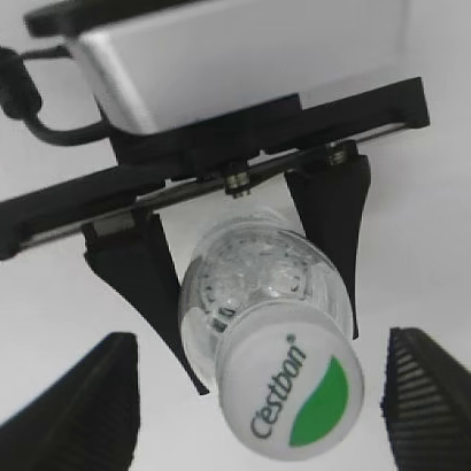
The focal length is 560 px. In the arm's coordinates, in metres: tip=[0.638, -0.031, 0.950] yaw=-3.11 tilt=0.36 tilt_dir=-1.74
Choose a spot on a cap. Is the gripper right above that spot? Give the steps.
Cap: at (292, 392)
Where the gripper would land: (266, 373)
Offset right in the image ~ 0.005 m
Offset up in the image ~ -0.003 m
Image right, in the arm's axes = (cos(yaw), sin(yaw)) = (cos(-3.11), sin(-3.11)) = (-1.000, -0.032)
Image up, in the arm's axes = (-sin(yaw), cos(yaw)) = (0.032, -1.000)
Move = offset right * image right + offset up * image up = 0.005 * (-1.000, -0.032) + (-0.003) * (0.032, -1.000) = (-0.005, 0.003) m
Goal = tip + move = (0.638, -0.031) + (-0.005, 0.003) = (0.633, -0.028) m
Distance to move = sqrt((-0.005)**2 + 0.003**2) = 0.006 m
Lined up (within 0.02 m)? 0.006 < 0.02, so yes
